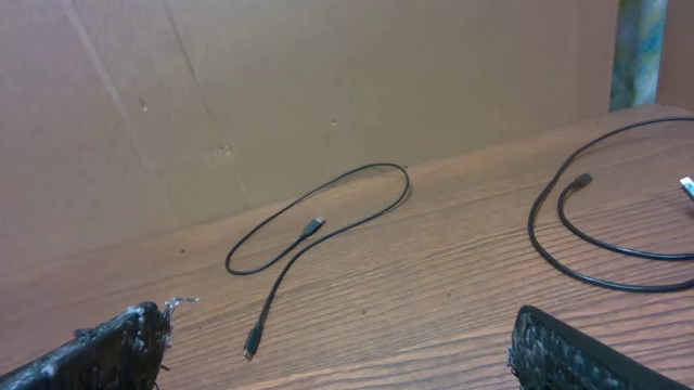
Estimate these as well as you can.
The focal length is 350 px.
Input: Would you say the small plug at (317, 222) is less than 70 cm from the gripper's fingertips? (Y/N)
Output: Y
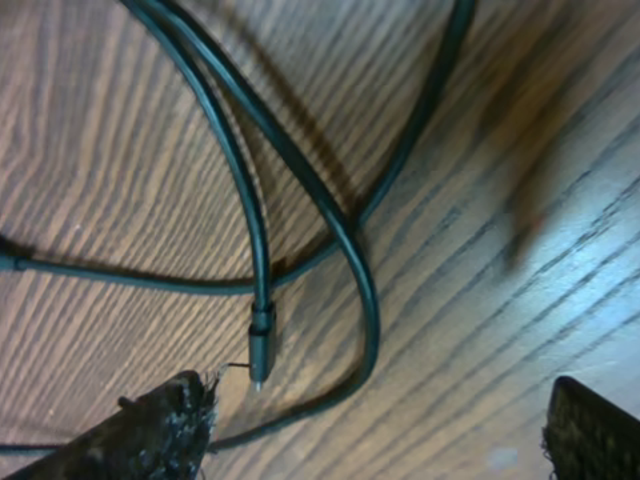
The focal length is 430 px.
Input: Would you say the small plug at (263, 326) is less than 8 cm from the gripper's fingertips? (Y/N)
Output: Y
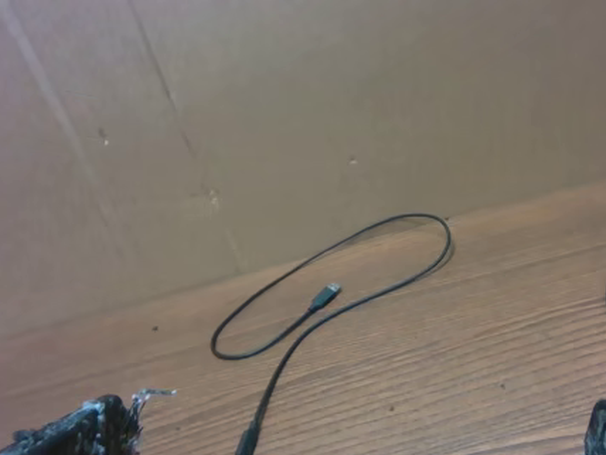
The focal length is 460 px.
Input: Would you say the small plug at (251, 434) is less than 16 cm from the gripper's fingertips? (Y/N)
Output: N
